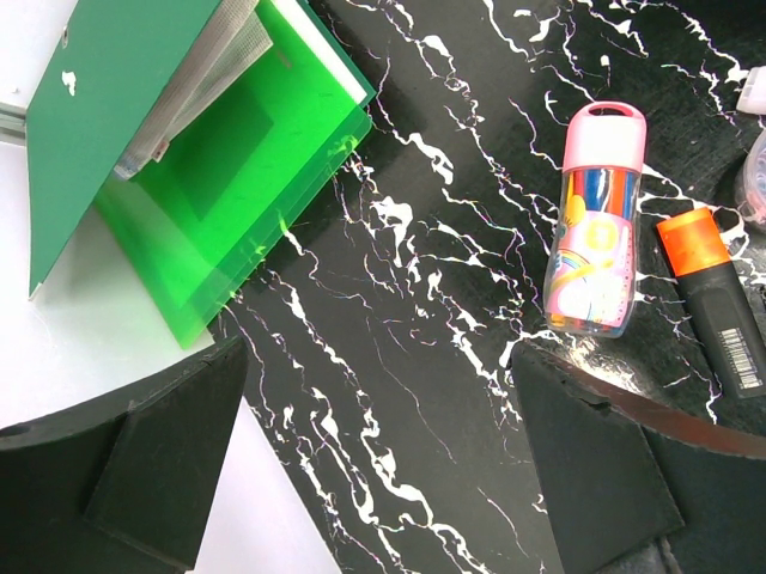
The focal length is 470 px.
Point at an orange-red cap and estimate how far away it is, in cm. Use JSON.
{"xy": [689, 236], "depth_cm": 25.4}
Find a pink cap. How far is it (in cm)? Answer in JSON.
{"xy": [602, 140], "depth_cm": 25.7}
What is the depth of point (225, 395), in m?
0.133
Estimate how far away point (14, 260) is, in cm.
43.3
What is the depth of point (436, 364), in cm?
35.2
